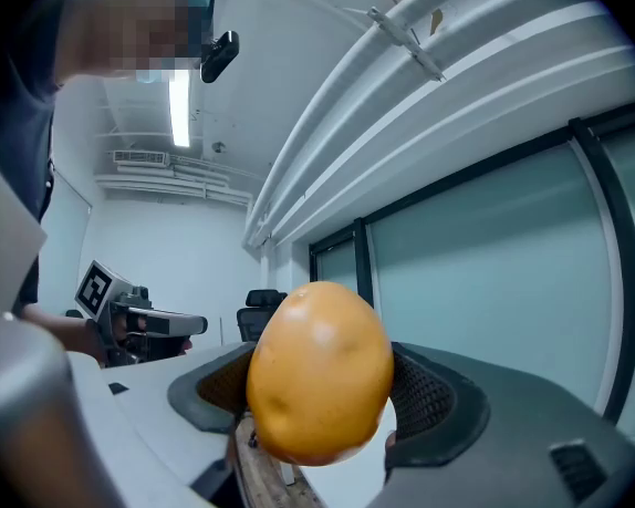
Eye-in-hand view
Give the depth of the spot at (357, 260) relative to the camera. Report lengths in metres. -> 1.5 meters or so.
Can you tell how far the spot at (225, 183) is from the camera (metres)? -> That's 2.5 meters.
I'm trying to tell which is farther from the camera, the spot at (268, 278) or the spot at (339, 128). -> The spot at (268, 278) is the farther one.
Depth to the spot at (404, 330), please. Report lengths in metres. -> 1.1 meters from the camera.
